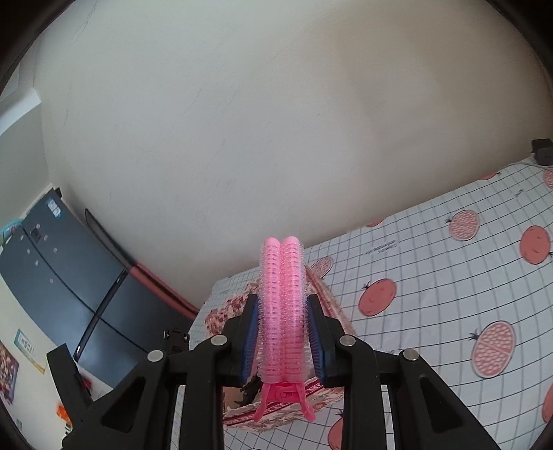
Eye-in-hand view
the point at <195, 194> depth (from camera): 56 centimetres
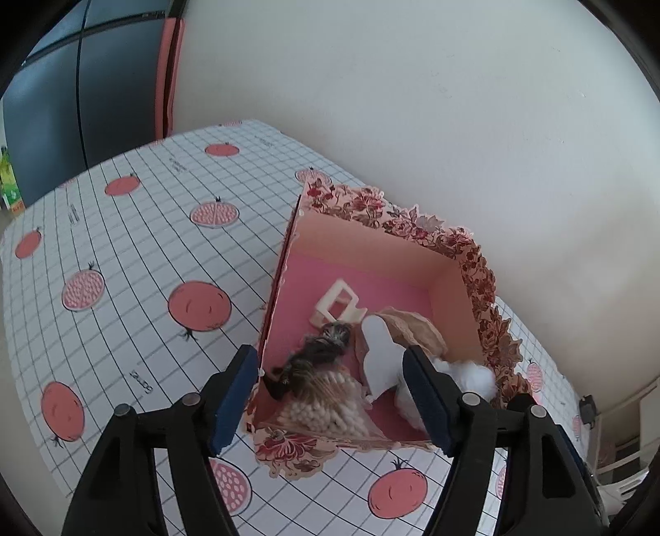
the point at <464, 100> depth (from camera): 33 centimetres
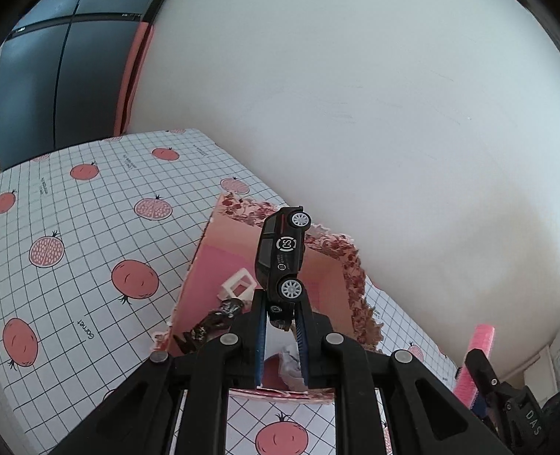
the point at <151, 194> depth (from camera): 38 centimetres
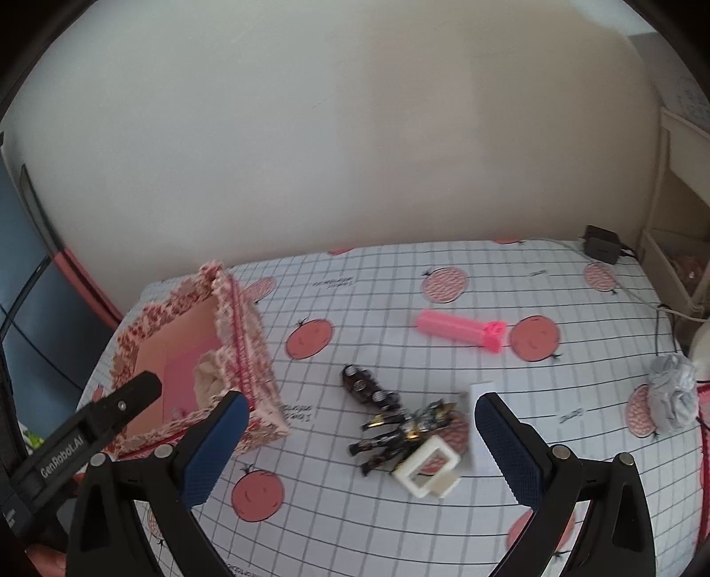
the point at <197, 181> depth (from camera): 52 centimetres
